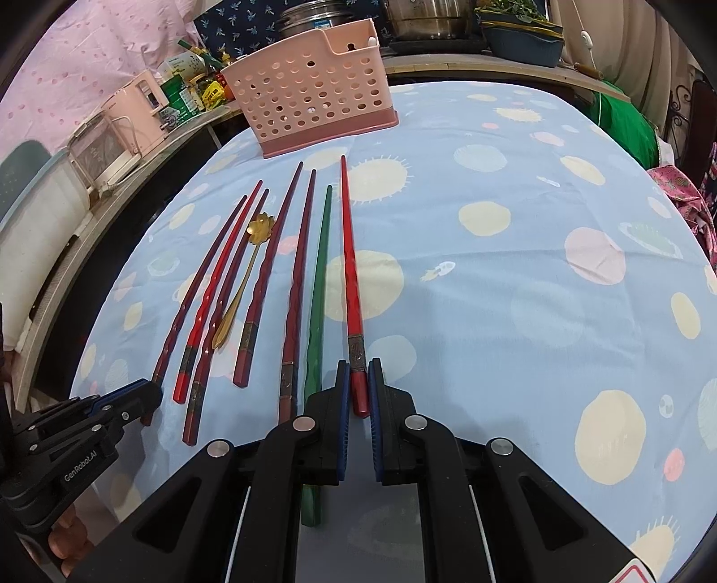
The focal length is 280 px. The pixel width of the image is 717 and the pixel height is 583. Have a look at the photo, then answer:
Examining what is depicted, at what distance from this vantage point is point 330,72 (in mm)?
226

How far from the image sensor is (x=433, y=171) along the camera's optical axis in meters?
0.204

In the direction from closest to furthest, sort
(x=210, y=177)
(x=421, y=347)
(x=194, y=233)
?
(x=421, y=347), (x=194, y=233), (x=210, y=177)

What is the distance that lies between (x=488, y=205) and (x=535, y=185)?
5.1cm

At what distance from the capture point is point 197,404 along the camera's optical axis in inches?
5.40

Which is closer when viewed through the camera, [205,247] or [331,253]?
[331,253]

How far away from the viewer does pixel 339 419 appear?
0.078 metres

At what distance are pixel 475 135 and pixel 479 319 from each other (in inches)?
8.28

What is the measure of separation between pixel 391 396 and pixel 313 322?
7.5 centimetres

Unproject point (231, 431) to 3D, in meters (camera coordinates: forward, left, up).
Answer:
(0.126, 0.069, -0.070)

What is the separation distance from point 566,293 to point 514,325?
3.9cm

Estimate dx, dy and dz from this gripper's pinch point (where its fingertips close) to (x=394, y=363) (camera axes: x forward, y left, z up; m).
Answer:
(-0.002, -0.015, 0.008)

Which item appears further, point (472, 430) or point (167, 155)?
point (167, 155)

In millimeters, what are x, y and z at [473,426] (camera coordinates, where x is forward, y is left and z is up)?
(101, -47, -52)

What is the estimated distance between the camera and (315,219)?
0.206 metres

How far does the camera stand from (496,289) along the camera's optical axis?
5.25 inches

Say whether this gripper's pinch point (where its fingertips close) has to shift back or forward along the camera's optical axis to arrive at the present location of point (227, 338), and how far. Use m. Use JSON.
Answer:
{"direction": "forward", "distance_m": 0.033}

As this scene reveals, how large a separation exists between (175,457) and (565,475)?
0.205 meters

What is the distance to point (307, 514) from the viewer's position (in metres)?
0.093

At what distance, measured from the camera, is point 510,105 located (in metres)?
0.275

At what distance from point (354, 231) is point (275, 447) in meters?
0.152

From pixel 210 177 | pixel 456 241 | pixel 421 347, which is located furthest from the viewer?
pixel 210 177

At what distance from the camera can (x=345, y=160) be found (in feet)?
0.813

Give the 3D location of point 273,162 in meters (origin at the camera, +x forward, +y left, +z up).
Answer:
(0.302, 0.108, 0.173)

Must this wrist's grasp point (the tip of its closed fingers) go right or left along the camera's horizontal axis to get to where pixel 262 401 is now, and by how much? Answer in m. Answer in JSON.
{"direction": "left", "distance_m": 0.052}

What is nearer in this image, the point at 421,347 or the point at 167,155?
the point at 421,347

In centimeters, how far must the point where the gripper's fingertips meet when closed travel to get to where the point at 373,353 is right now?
1.3
